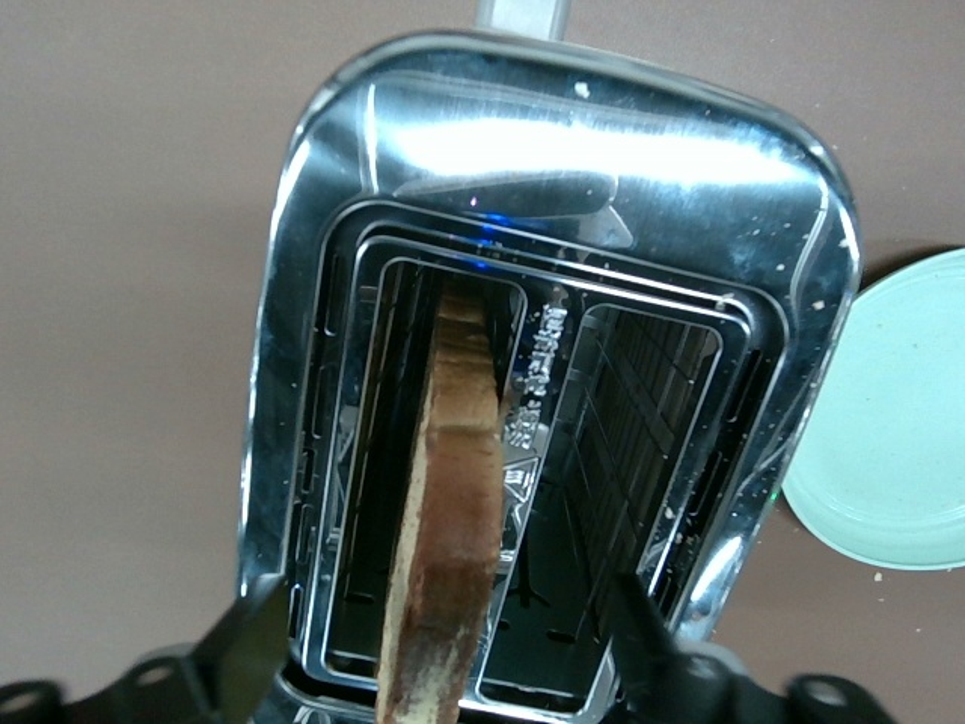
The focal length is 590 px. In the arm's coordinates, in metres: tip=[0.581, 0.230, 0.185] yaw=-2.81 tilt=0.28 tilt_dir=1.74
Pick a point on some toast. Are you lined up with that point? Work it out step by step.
Toast: at (448, 513)
Where the gripper would land: (450, 589)
Offset right in the picture ≈ 0.004 m
Offset up in the picture ≈ 0.043 m
Picture right, in the arm's axes = (cos(yaw), sin(yaw)) = (cos(-2.81), sin(-2.81)) = (-0.946, -0.326)
Picture up, in the arm's axes = (-sin(yaw), cos(yaw)) = (0.326, -0.946)
Move = offset right * picture right + offset up * picture up = 0.004 * (-0.946, -0.326) + 0.043 * (0.326, -0.946) = (0.010, -0.042) m
Goal = tip + move = (0.581, 0.230) + (0.010, -0.042) = (0.591, 0.188) m
Length of the move = sqrt(0.010^2 + (-0.042)^2) = 0.043 m
Lined up (within 0.02 m)? 0.043 >= 0.02, so no
